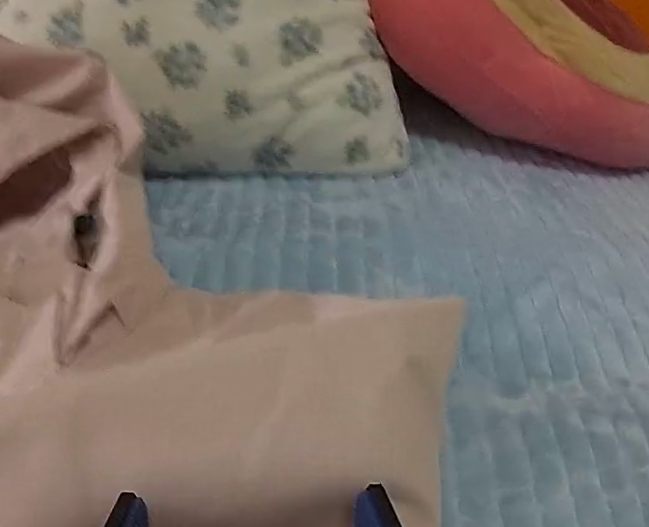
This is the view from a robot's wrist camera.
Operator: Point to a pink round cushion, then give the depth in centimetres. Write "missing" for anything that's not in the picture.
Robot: (526, 36), 38.3cm
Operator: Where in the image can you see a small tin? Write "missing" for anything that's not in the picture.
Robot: missing
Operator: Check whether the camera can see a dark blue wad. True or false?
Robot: false
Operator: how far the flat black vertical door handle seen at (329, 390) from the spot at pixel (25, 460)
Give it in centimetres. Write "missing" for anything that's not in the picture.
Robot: missing
